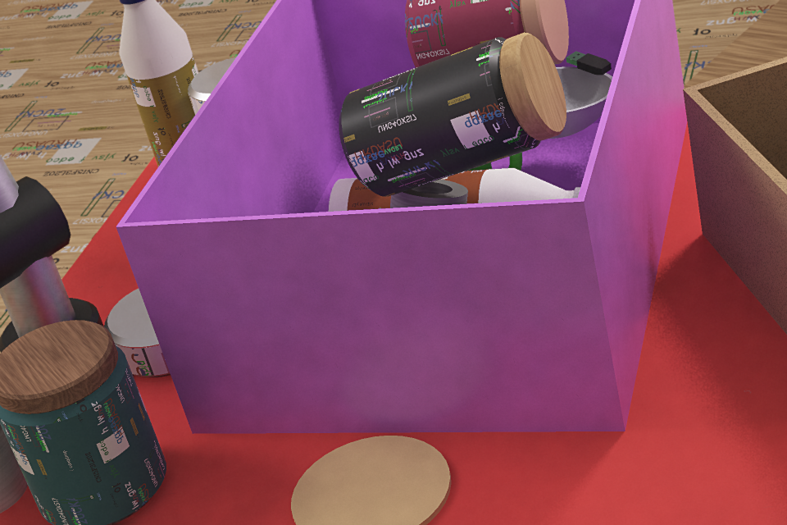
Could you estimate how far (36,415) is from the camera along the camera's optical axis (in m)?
0.957

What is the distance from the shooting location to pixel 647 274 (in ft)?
3.520

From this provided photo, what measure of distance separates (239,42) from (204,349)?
272.2 centimetres

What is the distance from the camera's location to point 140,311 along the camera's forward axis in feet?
3.786

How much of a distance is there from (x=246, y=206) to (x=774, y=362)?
0.404 meters

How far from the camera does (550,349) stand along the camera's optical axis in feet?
3.122

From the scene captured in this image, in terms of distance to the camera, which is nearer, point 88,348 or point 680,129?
point 88,348

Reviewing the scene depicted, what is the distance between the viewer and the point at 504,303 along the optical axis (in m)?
0.940

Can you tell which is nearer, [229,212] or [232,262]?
[232,262]

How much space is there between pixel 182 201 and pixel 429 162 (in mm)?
173

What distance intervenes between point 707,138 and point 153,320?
392 millimetres

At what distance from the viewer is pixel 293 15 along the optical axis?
1.266 metres

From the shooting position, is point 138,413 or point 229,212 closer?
point 138,413

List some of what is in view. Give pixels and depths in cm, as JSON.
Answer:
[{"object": "plug", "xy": [589, 63], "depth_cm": 121.7}, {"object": "jar", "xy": [452, 115], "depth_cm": 100.6}]

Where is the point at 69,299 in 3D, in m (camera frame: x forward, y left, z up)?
(1.159, 0.241, -0.027)

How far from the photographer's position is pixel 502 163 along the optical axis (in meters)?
1.287

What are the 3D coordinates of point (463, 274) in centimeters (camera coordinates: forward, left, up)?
(93.6, -4.2, -0.7)

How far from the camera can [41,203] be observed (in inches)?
43.76
